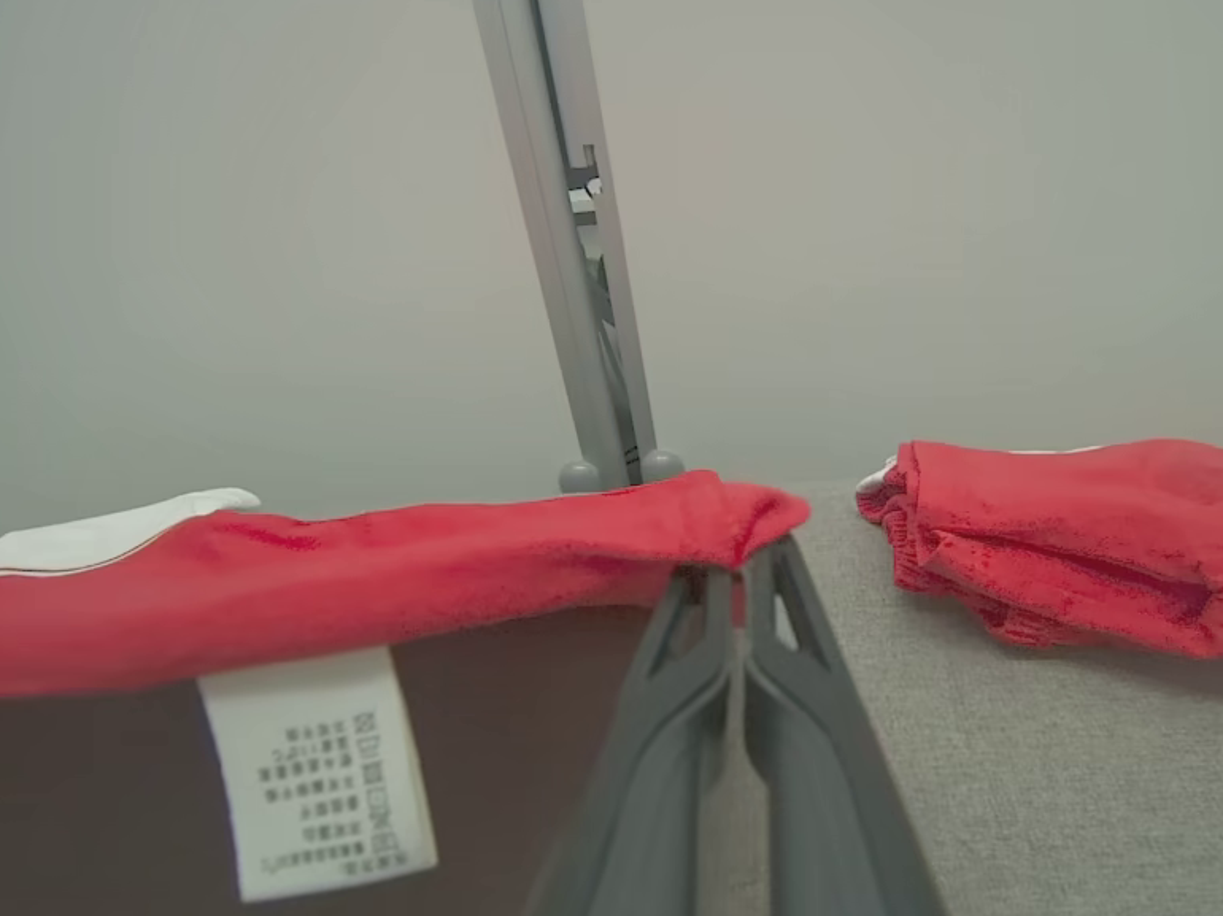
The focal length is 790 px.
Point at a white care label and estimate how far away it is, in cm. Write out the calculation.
Position in the image: (308, 719)
Endpoints: (297, 660), (341, 888)
Size in the image = sqrt((341 - 297)^2 + (888 - 660)^2) = 232 px
Physical size ≈ 3.0 cm
Distance from the camera = focal length * physical size / size in the image = 790 * 3.0 / 232 = 10.2 cm
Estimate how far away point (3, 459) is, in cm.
74.9
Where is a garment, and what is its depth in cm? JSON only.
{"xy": [1149, 545], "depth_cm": 24.0}
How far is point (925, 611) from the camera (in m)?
0.290
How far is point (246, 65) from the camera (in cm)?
56.4
